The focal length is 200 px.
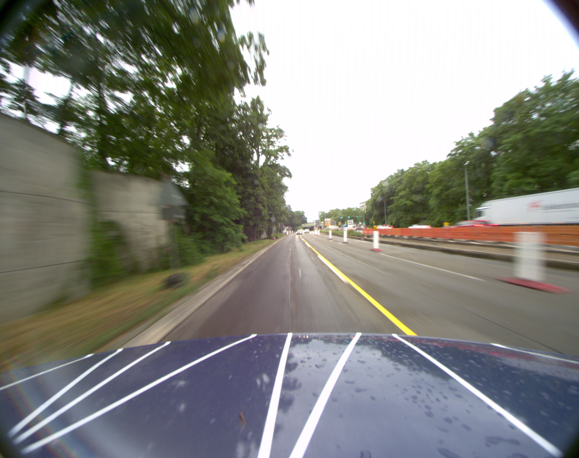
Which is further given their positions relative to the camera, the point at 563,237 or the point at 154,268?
the point at 563,237

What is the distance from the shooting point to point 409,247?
1540 cm

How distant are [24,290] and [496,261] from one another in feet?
49.1

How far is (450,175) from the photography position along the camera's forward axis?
37555 mm

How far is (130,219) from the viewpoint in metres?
7.79

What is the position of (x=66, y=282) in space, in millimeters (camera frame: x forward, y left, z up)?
(4799, 5284, -1201)

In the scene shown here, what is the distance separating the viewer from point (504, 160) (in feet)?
78.4

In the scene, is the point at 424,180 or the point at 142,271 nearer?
the point at 142,271

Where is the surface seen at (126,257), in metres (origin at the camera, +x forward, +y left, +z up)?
(7.53, 6.06, -0.99)

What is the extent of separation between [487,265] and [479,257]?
1.76m

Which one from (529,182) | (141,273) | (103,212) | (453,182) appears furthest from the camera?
(453,182)

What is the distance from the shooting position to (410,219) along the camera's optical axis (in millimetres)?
51293

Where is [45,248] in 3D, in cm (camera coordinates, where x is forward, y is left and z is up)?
(441, 531, -36)

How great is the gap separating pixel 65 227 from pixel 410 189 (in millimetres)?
53379

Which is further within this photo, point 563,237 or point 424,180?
point 424,180

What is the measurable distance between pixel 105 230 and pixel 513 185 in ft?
118

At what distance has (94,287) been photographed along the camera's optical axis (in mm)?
5499

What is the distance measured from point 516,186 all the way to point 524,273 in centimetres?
2812

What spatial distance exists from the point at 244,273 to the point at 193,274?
72.1 inches

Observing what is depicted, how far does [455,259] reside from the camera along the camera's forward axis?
32.4ft

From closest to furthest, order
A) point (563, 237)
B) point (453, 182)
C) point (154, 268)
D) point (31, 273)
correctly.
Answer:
point (31, 273) → point (154, 268) → point (563, 237) → point (453, 182)

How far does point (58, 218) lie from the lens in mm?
4698

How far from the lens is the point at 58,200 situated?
475cm
